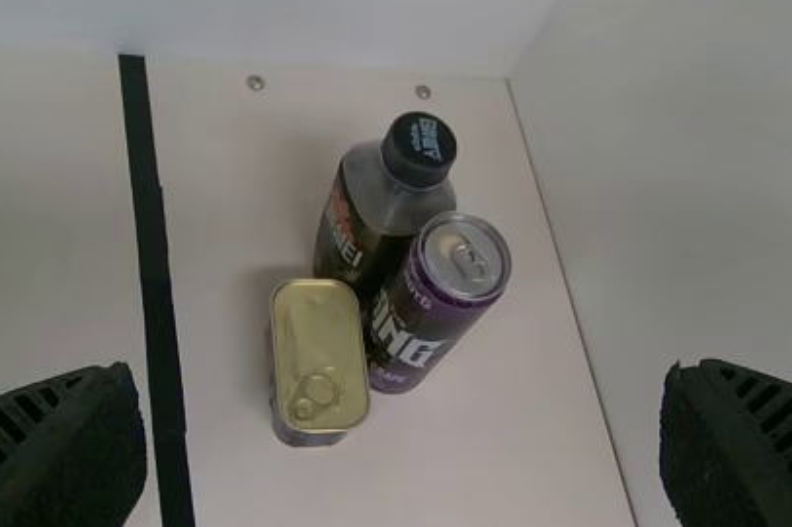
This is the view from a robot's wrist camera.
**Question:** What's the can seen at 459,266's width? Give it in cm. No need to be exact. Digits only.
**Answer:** 5

